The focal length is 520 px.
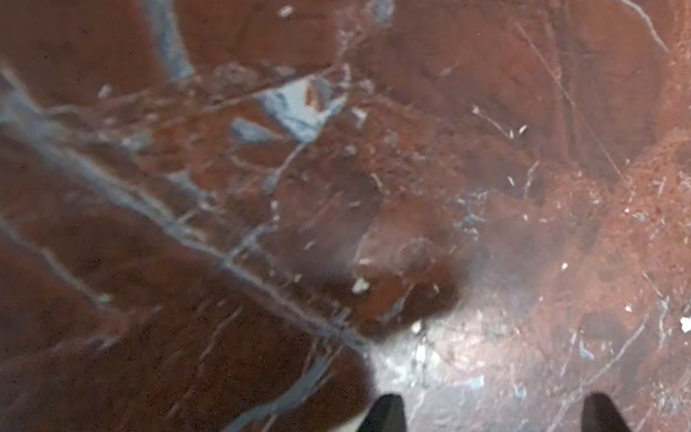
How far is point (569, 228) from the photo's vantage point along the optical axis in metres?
0.11

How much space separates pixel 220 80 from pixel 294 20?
1.4cm

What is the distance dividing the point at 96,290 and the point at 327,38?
0.157 feet

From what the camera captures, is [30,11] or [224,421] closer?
[30,11]

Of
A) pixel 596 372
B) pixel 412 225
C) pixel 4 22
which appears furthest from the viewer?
pixel 596 372

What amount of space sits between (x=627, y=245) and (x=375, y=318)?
66mm

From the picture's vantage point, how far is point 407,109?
0.310ft

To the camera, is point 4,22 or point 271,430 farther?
point 271,430

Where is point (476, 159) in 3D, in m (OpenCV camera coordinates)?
(0.026, -0.010, 0.101)

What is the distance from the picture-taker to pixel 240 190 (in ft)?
0.30

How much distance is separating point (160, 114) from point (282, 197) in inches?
0.84

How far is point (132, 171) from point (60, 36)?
0.02 meters

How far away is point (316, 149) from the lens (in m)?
0.09

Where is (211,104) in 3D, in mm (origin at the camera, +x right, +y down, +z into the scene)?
(-19, -16, 86)

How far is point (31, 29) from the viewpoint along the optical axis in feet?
0.26

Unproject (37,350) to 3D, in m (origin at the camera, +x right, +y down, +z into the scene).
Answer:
(-0.040, 0.016, 0.091)

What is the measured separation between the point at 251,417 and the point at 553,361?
67 mm

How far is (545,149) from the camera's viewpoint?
4.15 inches

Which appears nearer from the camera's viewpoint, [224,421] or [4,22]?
[4,22]

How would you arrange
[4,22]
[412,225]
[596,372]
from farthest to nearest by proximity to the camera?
1. [596,372]
2. [412,225]
3. [4,22]

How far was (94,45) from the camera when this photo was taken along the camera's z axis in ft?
0.26

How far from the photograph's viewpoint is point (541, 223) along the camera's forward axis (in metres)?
0.11

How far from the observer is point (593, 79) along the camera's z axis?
104mm
